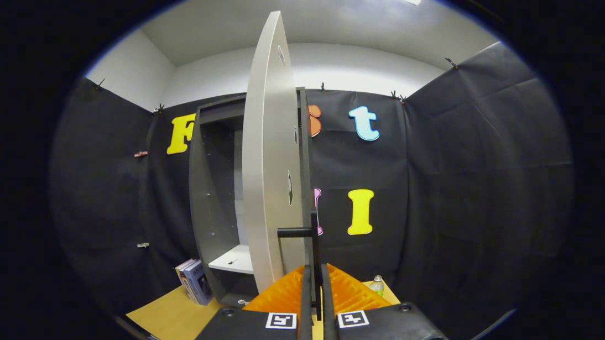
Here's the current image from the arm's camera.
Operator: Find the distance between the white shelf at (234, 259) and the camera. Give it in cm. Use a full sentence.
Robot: In this image, the depth of the white shelf at (234, 259) is roughly 51.7 cm.
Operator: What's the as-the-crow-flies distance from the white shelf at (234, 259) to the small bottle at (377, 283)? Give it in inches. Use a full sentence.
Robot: Measured point to point, the white shelf at (234, 259) and the small bottle at (377, 283) are 21.8 in apart.
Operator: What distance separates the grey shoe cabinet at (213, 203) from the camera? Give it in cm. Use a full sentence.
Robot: The z-distance from the camera to the grey shoe cabinet at (213, 203) is 56.4 cm.
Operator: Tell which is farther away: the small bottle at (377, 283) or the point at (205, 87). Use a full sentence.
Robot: Of the small bottle at (377, 283) and the point at (205, 87), the one with the larger depth is the point at (205, 87).
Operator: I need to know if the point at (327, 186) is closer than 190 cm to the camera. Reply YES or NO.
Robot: YES.
